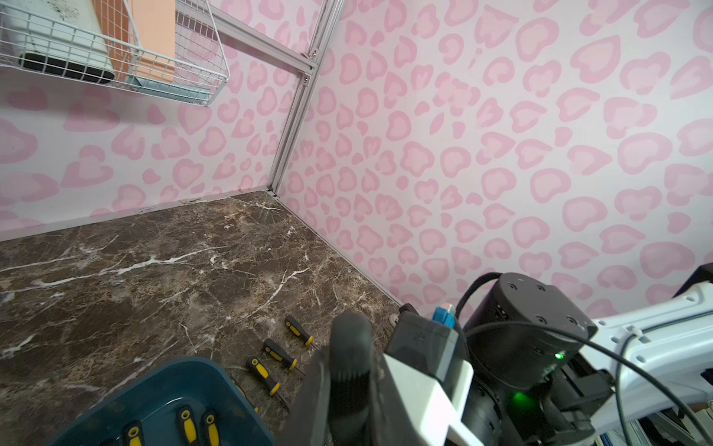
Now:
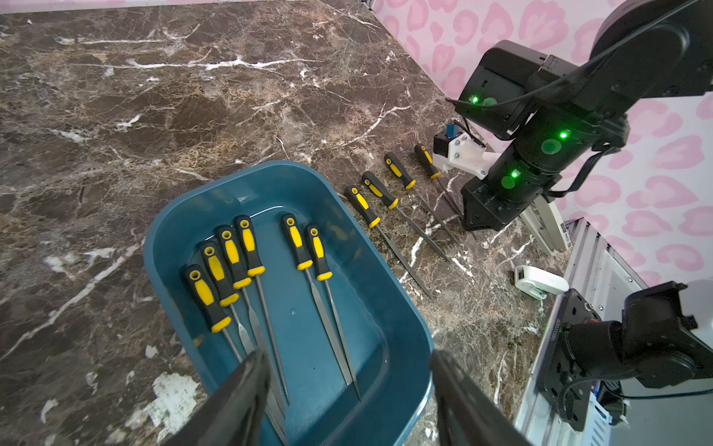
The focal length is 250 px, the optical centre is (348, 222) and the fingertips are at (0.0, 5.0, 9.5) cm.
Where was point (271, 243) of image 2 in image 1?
[163, 442]
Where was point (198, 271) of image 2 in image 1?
out of view
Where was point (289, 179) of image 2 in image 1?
[188, 372]
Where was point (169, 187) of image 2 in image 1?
[51, 409]
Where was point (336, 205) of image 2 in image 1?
[231, 391]
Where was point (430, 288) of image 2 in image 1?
out of view
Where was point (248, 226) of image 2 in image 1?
[137, 434]
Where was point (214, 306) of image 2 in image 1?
out of view
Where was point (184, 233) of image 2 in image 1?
out of view
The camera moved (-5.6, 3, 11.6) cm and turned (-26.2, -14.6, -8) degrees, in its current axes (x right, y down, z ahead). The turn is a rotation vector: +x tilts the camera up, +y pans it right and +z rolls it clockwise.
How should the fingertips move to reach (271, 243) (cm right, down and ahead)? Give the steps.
Same point in image 1: (163, 442)
Lens distortion: small, but non-square pixels can throw off triangulation
Depth ~ 27.5 cm
Right of the camera = (x - centre x) * depth / focal length = (271 - 348) * 27.5 / 250 = -8.5 cm
Down from the camera = (y - centre y) * depth / focal length = (243 - 222) * 27.5 / 250 = 2.3 cm
Offset = (right, down, depth) - fingertips = (-8.5, 2.3, 27.5) - (0.0, 5.0, 9.5) = (-8.5, -2.7, 18.0) cm
If I closed now, would that point be between the fingertips? no
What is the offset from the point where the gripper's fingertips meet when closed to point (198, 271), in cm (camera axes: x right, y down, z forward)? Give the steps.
Same point in image 1: out of view, so can't triangulate
Depth ~ 22.8 cm
Right of the camera ~ -13.7 cm
Down from the camera ~ 4.2 cm
Offset = (right, down, depth) - fingertips = (-13.7, 4.2, 22.8) - (0.0, 5.0, 9.5) = (-13.7, -0.8, 13.3) cm
If I closed now, would that point be between the fingertips? no
